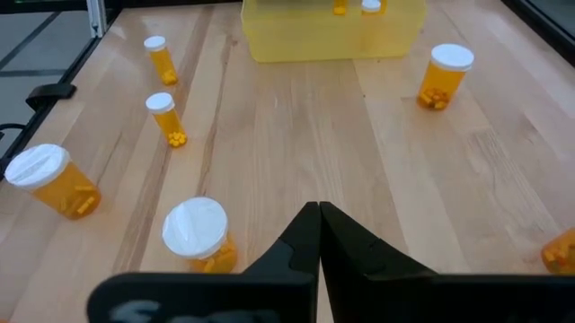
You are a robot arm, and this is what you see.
Want the small amber medicine bottle seen at (154, 44) farther from the image centre? Push it from which side, left or right?
=> Right.
If the robot finishes with the small amber medicine bottle seen at (154, 44) and moves on to the round white cap seen at (452, 56), is its sideways motion in the image to the left or right?
=> Right.
From the viewpoint of someone looking out from the camera, is the round white cap seen at (452, 56) on their left or right?
=> Right.
